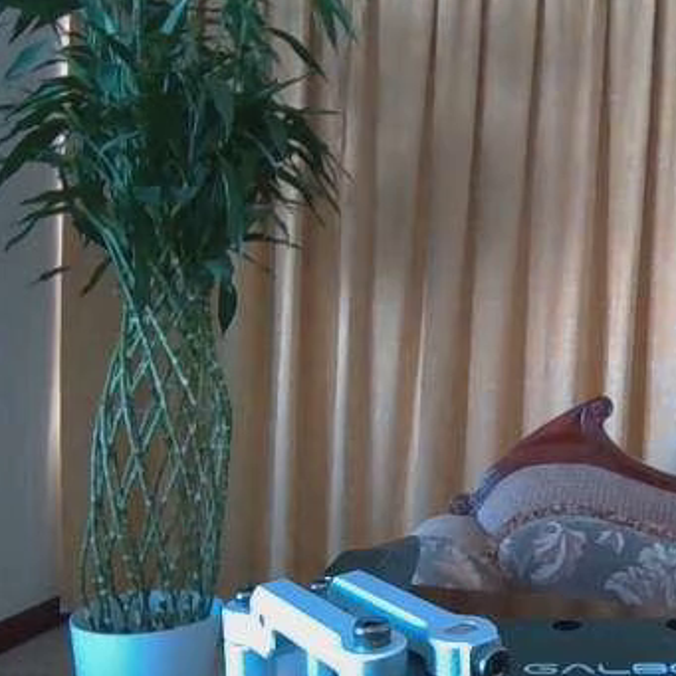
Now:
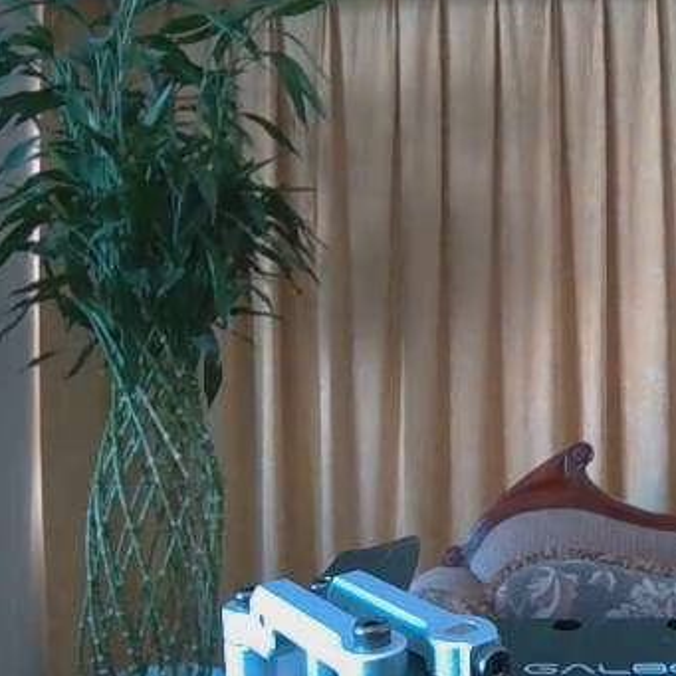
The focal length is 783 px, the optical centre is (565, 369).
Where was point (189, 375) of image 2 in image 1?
[202, 300]
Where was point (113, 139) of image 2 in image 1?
[131, 47]
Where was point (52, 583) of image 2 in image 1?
[67, 501]
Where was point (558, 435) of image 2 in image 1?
[579, 387]
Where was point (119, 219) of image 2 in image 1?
[133, 131]
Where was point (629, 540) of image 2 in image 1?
[643, 500]
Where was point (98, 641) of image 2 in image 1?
[99, 562]
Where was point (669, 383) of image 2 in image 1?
out of view
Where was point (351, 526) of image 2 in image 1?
[363, 466]
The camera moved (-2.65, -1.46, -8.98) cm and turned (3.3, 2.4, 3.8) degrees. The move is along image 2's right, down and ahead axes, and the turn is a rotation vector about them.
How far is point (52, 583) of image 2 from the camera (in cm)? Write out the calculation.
Same point in image 1: (67, 501)
Lens distortion: small
Without the rotation = (67, 501) rotated by (-3.3, -2.4, -3.8) degrees = (25, 588)
Disparity in x = 25 − 52 = -27 px
Pixels from centre = 25 − 565 = -540 px
Depth = (focal length × move right − pixels from centre × move ahead) ÷ disparity = (783 × (-2.65) − (-540) × (-8.98)) ÷ (-27) = (-2074.95 − 4849.2) ÷ (-27) = -6924.15 ÷ (-27) = 256.4 cm
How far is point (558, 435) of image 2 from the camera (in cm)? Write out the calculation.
Same point in image 1: (579, 387)
Lens distortion: small
Without the rotation = (579, 387) rotated by (-3.3, -2.4, -3.8) degrees = (549, 432)
Disparity in x = 549 − 558 = -9 px, too small to triangulate
Estimated depth ≈ 248.1 cm
